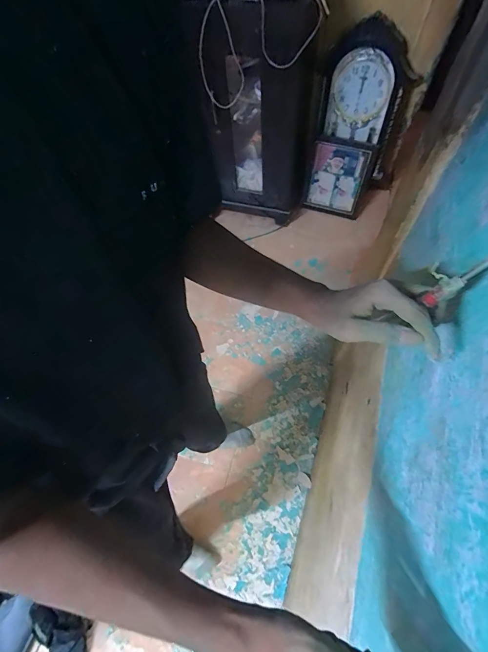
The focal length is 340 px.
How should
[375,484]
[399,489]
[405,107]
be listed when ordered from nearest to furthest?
1. [399,489]
2. [375,484]
3. [405,107]

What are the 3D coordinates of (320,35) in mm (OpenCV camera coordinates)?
(277, -1050, 1228)

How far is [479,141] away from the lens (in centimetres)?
42.5

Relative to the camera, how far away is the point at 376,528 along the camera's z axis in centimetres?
46.0

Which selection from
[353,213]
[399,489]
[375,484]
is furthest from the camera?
[353,213]

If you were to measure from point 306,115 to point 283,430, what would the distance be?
51.29 inches

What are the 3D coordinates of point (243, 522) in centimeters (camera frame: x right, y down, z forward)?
(-0.1, 72.5, 125.0)

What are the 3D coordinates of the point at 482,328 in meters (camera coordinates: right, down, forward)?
(0.215, 0.002, 0.305)

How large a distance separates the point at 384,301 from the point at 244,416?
1.150 metres

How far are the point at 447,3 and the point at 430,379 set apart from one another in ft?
4.269

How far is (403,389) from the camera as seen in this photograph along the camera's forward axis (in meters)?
0.484

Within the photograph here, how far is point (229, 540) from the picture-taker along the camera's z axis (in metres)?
1.235

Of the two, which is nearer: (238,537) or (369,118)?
(238,537)

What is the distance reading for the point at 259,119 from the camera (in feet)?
4.307

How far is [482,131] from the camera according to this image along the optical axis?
419mm

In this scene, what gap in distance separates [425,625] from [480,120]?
545 millimetres

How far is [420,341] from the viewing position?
312 mm

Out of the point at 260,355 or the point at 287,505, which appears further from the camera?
the point at 260,355

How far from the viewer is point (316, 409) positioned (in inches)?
54.45

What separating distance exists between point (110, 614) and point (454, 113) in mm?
724

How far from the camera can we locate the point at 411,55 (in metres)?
1.176

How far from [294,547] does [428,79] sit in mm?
1777

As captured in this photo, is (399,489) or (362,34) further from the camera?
(362,34)
